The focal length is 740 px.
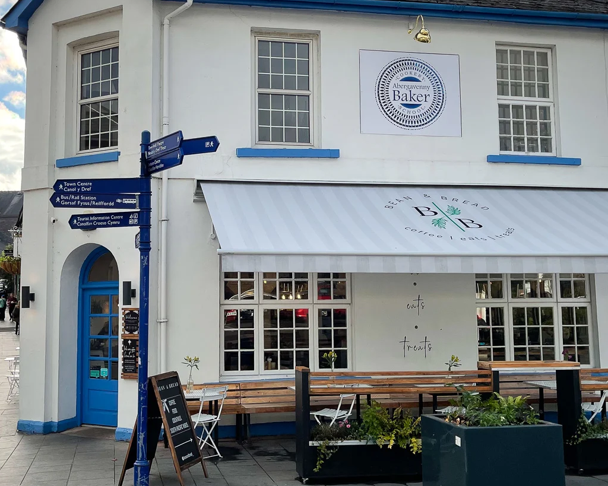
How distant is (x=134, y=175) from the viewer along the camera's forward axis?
11090mm

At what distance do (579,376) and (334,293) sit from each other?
13.0ft

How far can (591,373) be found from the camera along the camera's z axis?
31.2 ft

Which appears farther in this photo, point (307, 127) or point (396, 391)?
point (307, 127)

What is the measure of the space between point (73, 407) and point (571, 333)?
8229 millimetres

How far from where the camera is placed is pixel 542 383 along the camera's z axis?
10239 millimetres

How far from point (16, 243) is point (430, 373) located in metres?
30.0

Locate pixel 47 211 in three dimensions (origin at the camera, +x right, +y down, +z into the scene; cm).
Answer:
(-407, -51, 1193)

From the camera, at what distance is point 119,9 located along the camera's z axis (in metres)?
11.6

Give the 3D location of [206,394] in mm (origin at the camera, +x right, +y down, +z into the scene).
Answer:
(-1261, 1962, 9751)

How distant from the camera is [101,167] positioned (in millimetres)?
11599

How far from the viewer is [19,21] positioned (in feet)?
41.2

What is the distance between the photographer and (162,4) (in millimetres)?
11322

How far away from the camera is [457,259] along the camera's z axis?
32.4 feet

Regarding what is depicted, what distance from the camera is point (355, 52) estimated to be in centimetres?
1193

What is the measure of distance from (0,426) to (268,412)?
16.0 ft

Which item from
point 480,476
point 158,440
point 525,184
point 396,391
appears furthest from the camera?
point 525,184

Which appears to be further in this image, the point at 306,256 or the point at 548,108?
the point at 548,108

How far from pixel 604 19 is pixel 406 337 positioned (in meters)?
6.40

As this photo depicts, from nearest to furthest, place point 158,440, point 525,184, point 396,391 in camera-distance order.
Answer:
point 396,391
point 158,440
point 525,184

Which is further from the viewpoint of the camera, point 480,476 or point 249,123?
point 249,123

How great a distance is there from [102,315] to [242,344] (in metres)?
2.43

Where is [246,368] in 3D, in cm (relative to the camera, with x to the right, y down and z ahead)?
(-88, 191, 1144)
